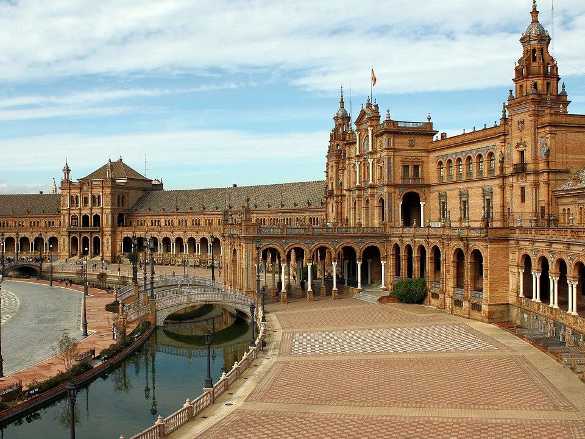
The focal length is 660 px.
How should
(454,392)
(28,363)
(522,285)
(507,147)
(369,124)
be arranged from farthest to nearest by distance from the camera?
(369,124) > (507,147) > (522,285) > (28,363) > (454,392)

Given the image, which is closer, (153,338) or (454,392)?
(454,392)

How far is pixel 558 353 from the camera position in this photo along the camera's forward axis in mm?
36543

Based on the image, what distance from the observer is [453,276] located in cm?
5448

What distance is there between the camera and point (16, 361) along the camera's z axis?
4045 centimetres

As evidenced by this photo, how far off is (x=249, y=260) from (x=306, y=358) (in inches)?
929

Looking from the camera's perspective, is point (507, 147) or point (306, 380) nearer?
point (306, 380)

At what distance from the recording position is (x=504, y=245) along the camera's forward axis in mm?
49456

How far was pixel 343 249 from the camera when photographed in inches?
2857

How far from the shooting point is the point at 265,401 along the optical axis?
29.4m

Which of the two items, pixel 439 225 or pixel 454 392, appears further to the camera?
pixel 439 225

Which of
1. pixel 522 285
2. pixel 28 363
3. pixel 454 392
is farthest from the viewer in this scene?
pixel 522 285

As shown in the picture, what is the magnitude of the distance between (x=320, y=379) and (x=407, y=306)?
1000 inches

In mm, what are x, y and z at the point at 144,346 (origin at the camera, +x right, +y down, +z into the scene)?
(-11080, 9527, 49211)

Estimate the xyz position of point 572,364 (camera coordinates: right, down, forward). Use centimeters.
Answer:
(1432, 741, 3419)

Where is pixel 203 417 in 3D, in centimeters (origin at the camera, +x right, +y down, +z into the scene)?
(-370, 827, 2744)

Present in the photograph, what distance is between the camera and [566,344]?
38.4 meters

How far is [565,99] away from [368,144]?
2229 centimetres

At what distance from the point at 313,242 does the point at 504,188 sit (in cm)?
1804

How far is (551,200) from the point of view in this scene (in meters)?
52.0

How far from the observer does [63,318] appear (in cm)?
5743

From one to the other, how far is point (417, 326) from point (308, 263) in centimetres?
1707

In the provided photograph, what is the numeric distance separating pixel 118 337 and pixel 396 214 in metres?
32.5
